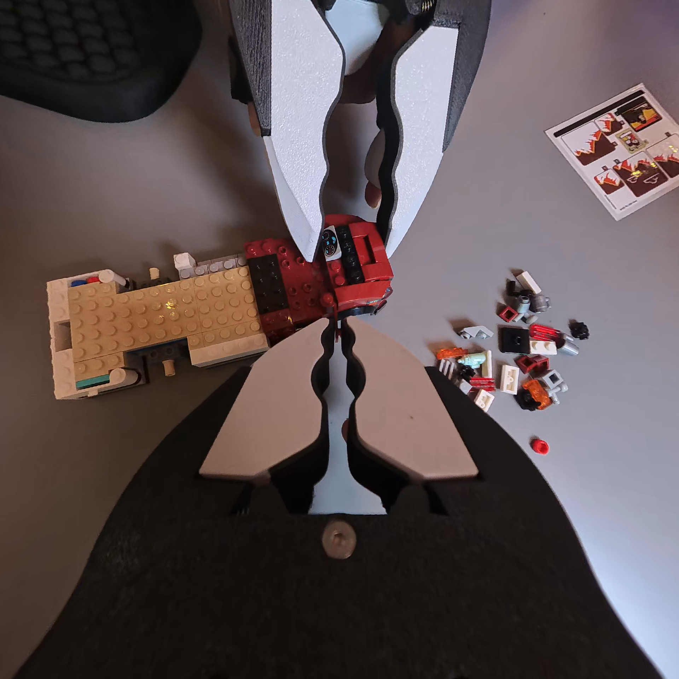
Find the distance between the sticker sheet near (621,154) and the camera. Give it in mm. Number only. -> 211
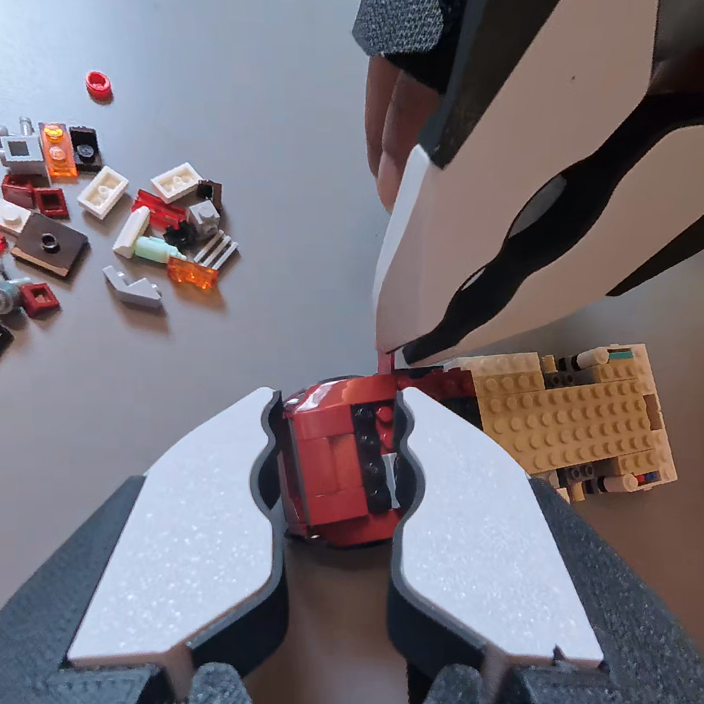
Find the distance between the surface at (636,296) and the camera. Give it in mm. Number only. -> 265
